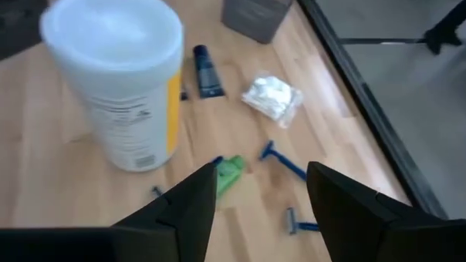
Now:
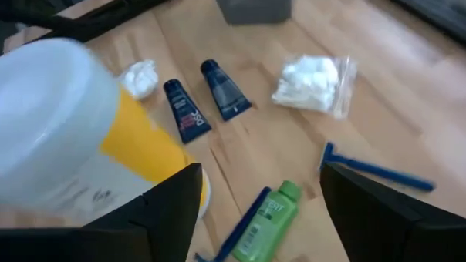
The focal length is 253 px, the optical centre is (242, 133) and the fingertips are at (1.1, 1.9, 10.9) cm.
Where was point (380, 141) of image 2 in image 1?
[301, 151]
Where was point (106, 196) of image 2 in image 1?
[144, 115]
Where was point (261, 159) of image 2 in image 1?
[221, 135]
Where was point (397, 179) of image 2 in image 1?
[304, 177]
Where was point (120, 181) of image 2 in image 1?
[159, 109]
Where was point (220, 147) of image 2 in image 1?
[191, 116]
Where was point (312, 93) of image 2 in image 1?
[271, 104]
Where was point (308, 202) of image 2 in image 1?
[247, 174]
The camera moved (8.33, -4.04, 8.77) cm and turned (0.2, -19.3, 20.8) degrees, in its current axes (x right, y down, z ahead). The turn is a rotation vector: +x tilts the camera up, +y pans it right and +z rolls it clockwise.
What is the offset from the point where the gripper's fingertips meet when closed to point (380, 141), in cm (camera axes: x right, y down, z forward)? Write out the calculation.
Same point in image 1: (301, 151)
Lens distortion: small
With the camera's turn undone = (301, 151) rotated by (-0.2, 19.3, -20.8) degrees = (404, 112)
Disparity in y = 112 - 141 = -29 px
Pixels from centre = 112 - 133 = -21 px
Depth = (focal length × move down - pixels from centre × move ahead) / disparity = (253 × (-4.04) - (-21) × 8.77) / (-29) = (-1022.12 - (-184.17)) / (-29) = -837.95 / (-29) = 28.9 cm
Right of the camera ≈ 16.0 cm
Down from the camera ≈ 0.9 cm
Offset = (right, down, depth) - fingertips = (16.0, 0.9, 28.9) - (1.1, 1.9, 10.9) = (14.9, -1.0, 18.0) cm
Would the fingertips close on that exact spot? no
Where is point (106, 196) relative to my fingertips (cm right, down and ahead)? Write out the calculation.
Same point in image 1: (144, 115)
Lens distortion: small
With the camera's turn undone = (144, 115) rotated by (-0.2, 19.3, -20.8) degrees = (232, 136)
Disparity in x = 232 - 106 = 126 px
Pixels from centre = 232 - 242 = -10 px
Depth = (focal length × move right - pixels from centre × move ahead) / disparity = (253 × 8.33 - (-10) × 8.77) / 126 = (2107.49 - (-87.7)) / 126 = 2195.19 / 126 = 17.4 cm
Right of the camera ≈ -9.5 cm
Down from the camera ≈ 4.5 cm
Offset = (right, down, depth) - fingertips = (-9.5, 4.5, 17.4) - (1.1, 1.9, 10.9) = (-10.6, 2.6, 6.5) cm
Would the fingertips close on that exact spot? no
